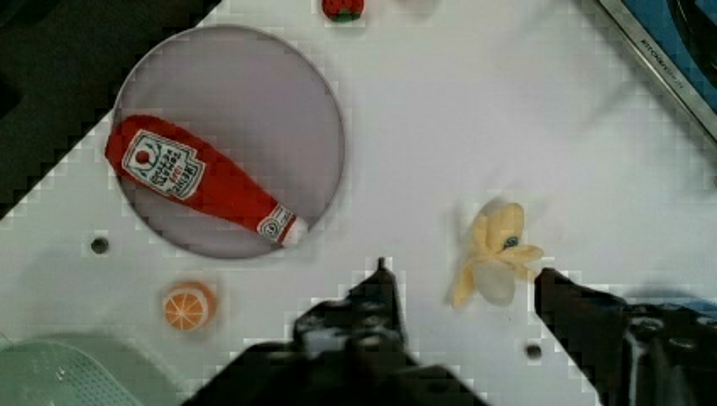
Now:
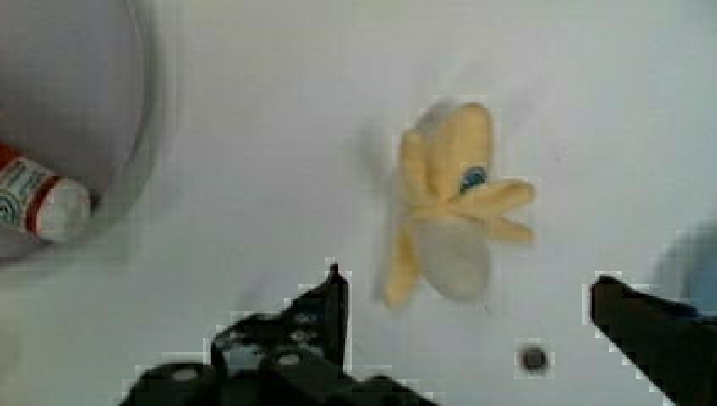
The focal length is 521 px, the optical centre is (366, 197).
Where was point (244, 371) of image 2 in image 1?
on the gripper
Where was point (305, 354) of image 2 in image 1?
on the gripper
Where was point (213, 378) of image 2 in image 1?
on the gripper
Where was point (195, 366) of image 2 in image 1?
on the gripper
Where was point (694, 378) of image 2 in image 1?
on the gripper
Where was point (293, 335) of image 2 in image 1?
on the gripper
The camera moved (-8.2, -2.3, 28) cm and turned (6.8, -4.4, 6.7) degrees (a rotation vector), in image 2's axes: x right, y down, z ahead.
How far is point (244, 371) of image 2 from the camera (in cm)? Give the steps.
Same point in image 1: it moves with the camera, so can't triangulate
Depth ≈ 11.0 cm
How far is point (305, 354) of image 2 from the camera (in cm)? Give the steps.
Same point in image 1: it moves with the camera, so can't triangulate
Depth ≈ 10.4 cm
